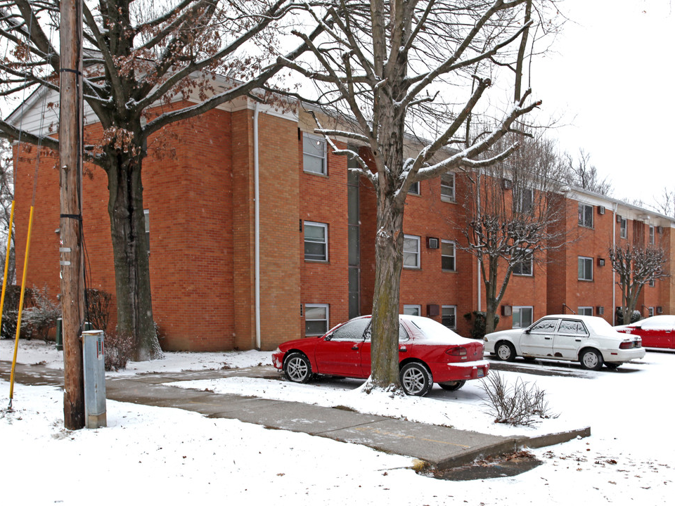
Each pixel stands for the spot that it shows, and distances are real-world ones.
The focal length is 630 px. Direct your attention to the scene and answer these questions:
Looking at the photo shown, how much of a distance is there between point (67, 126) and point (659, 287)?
44828 mm

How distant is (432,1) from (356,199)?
1338 cm

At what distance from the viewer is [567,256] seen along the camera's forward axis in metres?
32.6

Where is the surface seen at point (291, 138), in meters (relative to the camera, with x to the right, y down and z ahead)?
(-1.42, -3.53, 19.53)

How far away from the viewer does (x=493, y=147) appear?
20.1 meters

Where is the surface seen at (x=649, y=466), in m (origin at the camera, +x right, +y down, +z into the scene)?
(3.48, 2.39, 7.03)

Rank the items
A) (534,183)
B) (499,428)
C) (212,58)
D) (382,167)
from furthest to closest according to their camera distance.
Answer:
(534,183), (212,58), (382,167), (499,428)

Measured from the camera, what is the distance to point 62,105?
763cm

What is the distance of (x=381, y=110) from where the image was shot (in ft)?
35.4

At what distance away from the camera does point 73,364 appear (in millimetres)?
7413

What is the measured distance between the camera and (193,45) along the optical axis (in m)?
13.3

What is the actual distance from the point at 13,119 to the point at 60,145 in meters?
17.6

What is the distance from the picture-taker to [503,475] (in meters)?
6.43

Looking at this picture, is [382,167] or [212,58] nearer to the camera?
[382,167]

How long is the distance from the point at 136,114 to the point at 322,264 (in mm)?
8341

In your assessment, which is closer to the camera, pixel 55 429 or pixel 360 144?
pixel 55 429

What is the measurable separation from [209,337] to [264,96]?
682cm

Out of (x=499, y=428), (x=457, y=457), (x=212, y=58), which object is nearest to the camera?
(x=457, y=457)

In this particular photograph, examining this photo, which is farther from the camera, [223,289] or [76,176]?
[223,289]

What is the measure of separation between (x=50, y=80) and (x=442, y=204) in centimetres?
1613

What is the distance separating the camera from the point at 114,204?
47.3 ft

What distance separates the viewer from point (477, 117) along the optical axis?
19.4 m

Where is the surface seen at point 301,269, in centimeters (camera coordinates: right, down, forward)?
(-113, 53, 2016)
